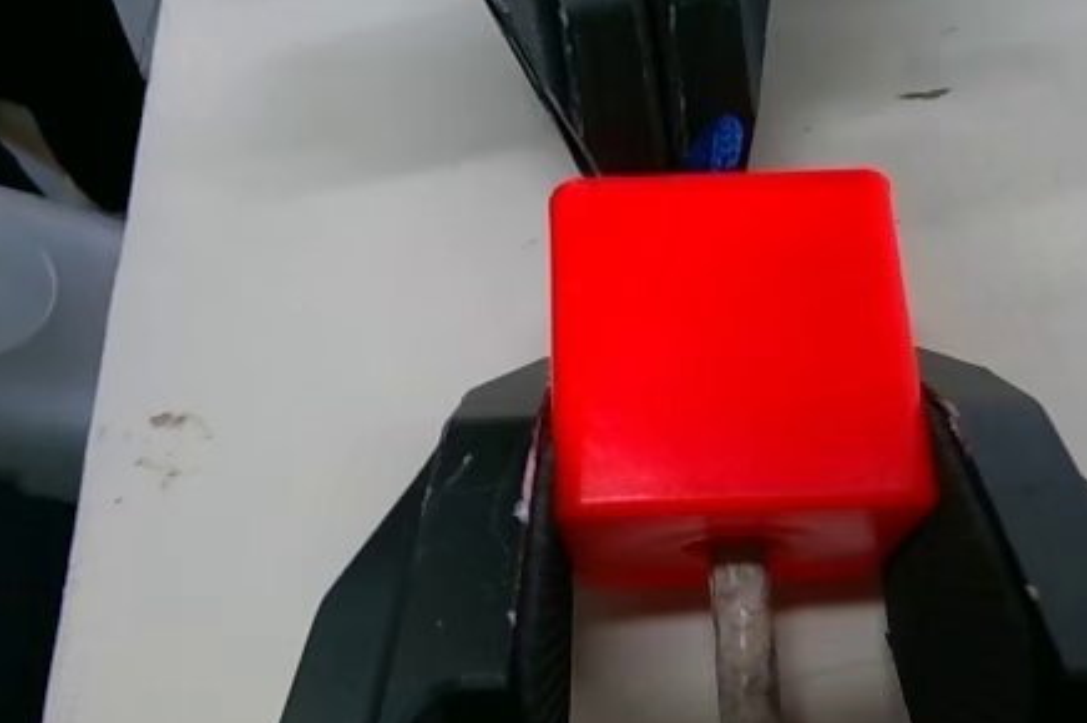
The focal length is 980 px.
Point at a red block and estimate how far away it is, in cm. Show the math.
Pixel: (736, 355)
Endpoints: (551, 389), (917, 373)
Span in the image = √((917 - 551)² + (389 - 373)²) = 366 px
Physical span ≈ 2.9 cm
Depth = focal length · physical span / span in the image = 980 · 2.9 / 366 = 7.8 cm
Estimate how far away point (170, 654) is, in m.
0.098
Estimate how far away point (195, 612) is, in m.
0.100
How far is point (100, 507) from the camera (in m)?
0.107
